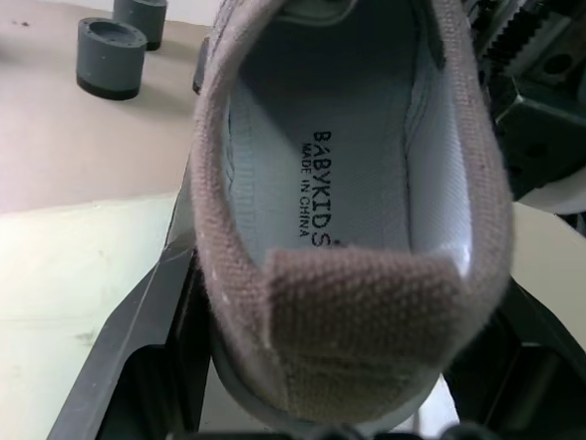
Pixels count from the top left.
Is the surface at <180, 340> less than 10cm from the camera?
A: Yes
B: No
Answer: A
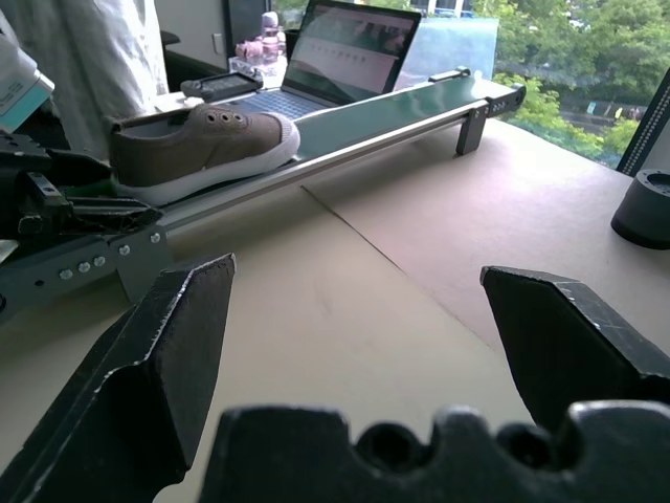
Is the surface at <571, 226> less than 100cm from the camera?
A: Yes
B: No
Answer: A
